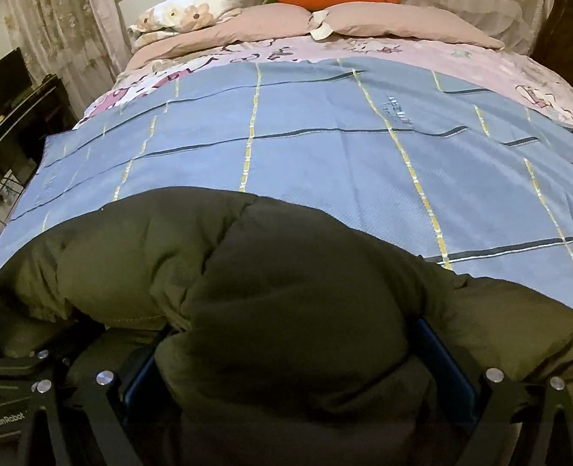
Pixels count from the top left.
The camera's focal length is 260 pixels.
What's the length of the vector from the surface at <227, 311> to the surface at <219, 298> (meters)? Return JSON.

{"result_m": 0.007}

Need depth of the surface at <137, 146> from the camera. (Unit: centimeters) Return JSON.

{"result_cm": 31.7}

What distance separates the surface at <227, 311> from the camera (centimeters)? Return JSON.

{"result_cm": 8.4}

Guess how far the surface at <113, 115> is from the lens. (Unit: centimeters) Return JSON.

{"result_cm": 44.2}

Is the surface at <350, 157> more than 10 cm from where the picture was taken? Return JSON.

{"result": true}

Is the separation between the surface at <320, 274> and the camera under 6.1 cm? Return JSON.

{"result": false}

